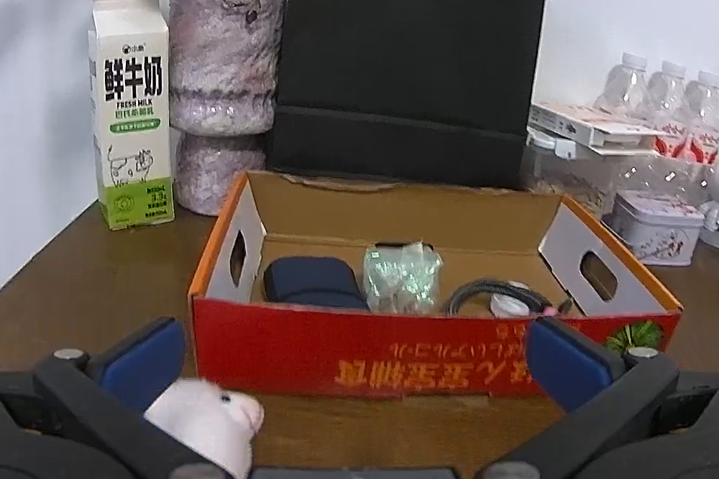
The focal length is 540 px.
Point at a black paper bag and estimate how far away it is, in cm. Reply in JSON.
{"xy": [408, 52], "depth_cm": 51.2}
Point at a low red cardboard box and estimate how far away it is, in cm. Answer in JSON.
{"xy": [536, 240], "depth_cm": 54.5}
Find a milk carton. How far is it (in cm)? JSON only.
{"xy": [129, 36], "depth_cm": 45.9}
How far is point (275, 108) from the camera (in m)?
0.541
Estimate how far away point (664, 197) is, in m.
0.587
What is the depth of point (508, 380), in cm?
32.7
